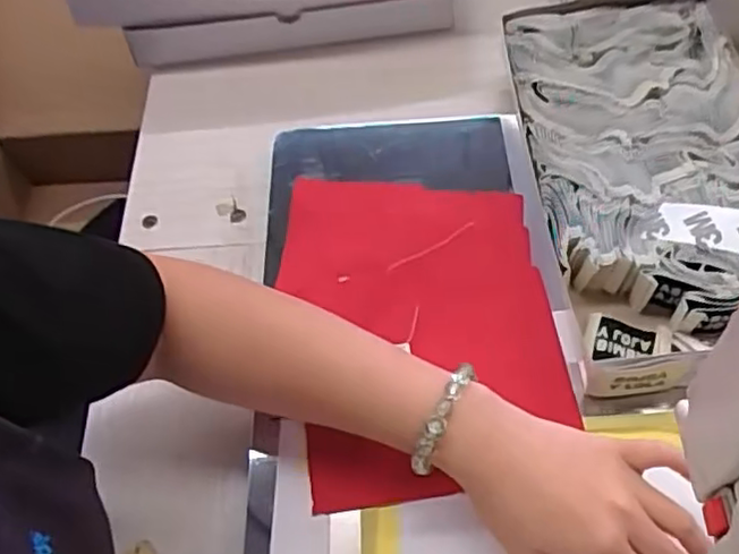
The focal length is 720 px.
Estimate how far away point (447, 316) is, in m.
0.465
